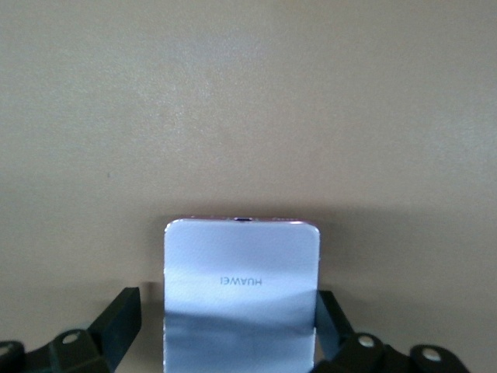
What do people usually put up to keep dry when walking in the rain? An umbrella
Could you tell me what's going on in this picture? A pale, shiny Huawei phone lies with its back showing on a plain beige surface. The two black jaws of a gripper reach in on either side of it. A shadow falls across the lower part of the phone.
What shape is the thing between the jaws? A rectangle with rounded corners
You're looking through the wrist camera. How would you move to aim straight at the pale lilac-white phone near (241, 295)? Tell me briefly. About 0.7 cm to the right and 1.3 cm up.
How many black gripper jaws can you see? There are two black gripper jaws.
